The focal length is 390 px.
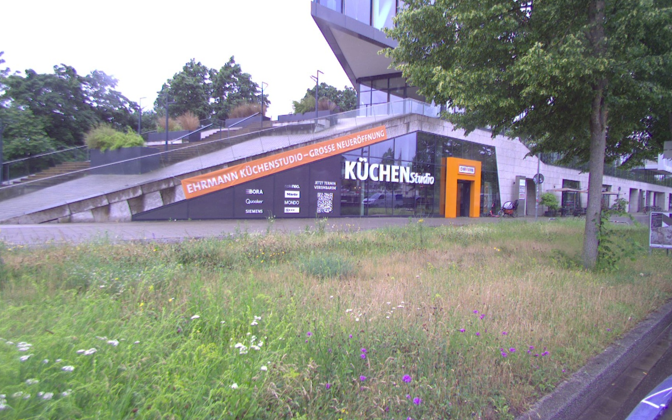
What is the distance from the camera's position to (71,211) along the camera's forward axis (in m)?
14.0

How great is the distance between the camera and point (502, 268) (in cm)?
673

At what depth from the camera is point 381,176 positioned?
22.7m

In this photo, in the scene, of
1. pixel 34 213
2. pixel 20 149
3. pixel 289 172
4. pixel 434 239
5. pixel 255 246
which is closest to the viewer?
pixel 255 246

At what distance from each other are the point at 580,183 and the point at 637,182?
24716 mm

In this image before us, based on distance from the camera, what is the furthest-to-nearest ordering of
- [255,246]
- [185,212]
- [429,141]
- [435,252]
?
[429,141]
[185,212]
[435,252]
[255,246]

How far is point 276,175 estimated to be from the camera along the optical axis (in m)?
18.8

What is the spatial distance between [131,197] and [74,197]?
1835 mm

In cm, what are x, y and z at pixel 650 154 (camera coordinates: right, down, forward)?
(1325, -227, 1645)

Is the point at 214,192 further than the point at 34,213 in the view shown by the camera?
Yes

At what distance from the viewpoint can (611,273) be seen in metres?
7.00

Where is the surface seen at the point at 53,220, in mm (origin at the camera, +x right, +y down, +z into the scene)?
(-9799, 330, 13669)

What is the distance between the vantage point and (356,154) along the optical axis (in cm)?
2163

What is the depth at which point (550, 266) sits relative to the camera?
6.48m

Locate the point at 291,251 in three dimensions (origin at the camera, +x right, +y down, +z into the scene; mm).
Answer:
(-896, 793, 7849)

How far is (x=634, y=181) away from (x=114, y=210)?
69638 millimetres

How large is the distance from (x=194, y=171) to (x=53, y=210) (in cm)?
500

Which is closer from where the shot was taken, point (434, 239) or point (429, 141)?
point (434, 239)

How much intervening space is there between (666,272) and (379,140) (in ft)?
53.8

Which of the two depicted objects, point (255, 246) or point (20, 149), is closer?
point (255, 246)

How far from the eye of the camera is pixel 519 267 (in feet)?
22.7

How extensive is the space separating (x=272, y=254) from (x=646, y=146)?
56.8ft

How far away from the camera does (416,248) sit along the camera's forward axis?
29.3 ft
